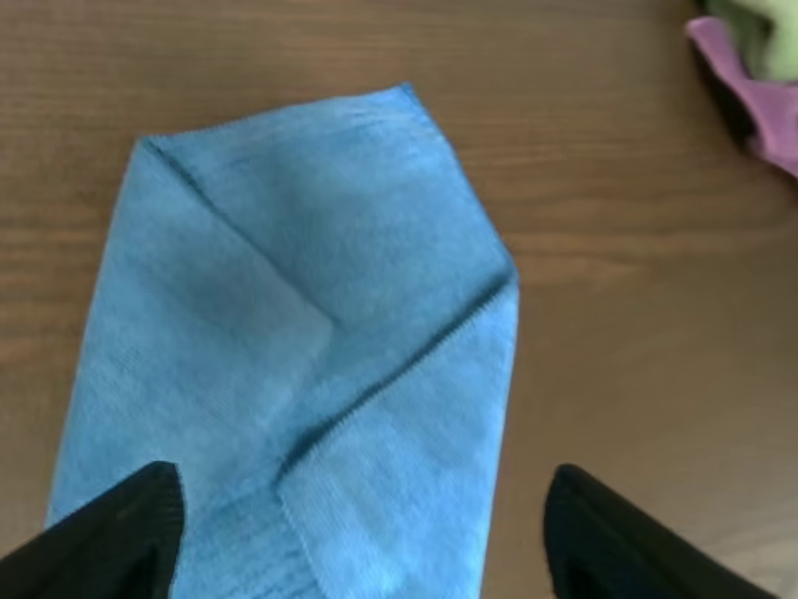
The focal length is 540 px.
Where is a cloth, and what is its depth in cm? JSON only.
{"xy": [295, 360], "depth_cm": 24.9}
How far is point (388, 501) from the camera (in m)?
0.241
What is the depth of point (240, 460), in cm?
23.0
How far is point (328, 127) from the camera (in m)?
0.291
